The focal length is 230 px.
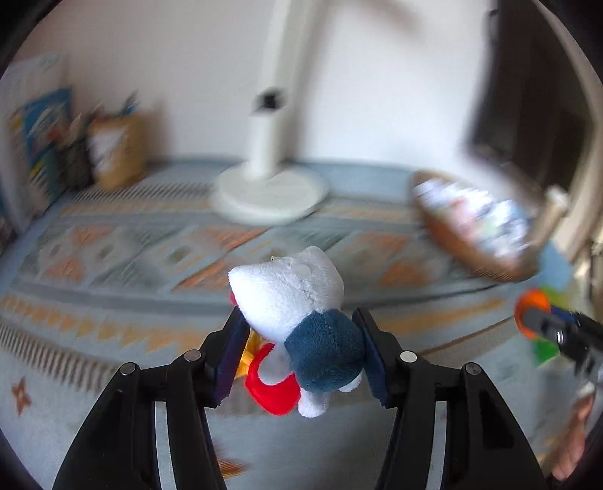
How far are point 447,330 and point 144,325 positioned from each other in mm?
284

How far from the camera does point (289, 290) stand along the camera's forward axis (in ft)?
0.339

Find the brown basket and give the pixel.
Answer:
(475, 241)

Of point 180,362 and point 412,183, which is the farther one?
point 412,183

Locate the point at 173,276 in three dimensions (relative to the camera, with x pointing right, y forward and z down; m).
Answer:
(-0.118, 0.196, 0.023)

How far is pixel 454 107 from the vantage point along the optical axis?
13.30 inches

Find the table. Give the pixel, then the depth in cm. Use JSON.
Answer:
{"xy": [113, 264], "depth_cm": 18.7}

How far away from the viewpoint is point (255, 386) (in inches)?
4.13

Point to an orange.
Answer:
(529,301)

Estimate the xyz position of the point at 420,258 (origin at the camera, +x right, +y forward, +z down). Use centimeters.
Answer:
(16.1, 27.8, 0.9)

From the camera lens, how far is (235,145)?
368 millimetres

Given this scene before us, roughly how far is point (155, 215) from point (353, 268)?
0.252 m

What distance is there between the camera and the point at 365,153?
1.345ft

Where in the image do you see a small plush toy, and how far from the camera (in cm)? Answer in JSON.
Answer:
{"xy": [302, 313], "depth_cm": 9.8}

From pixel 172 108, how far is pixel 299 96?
0.718 ft

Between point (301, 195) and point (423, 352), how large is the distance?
24.0 centimetres

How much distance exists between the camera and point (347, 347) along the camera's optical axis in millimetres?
85

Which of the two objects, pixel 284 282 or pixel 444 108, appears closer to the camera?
pixel 284 282

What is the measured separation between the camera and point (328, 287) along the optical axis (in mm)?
109

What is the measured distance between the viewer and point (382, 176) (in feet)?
1.392

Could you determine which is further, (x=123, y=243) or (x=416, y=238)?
(x=416, y=238)
